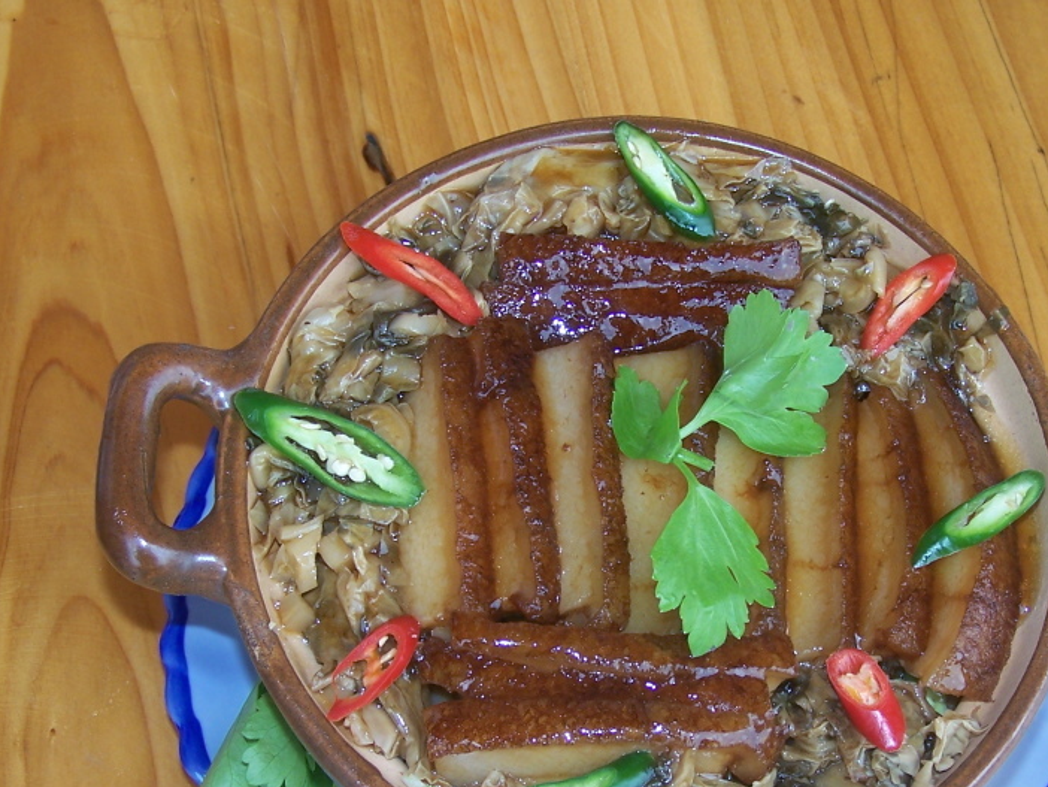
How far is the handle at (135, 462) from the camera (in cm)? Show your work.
Opposite edges: (180, 344), (159, 592)
Actual size ≈ 5.9 cm
Apparent size = √((180 − 159)² + (592 − 344)²) = 249 px
Focal length ≈ 1900 px
Distance from the camera = focal length × actual size ÷ apparent size = 1900 × 5.9 ÷ 249 = 45.0 cm
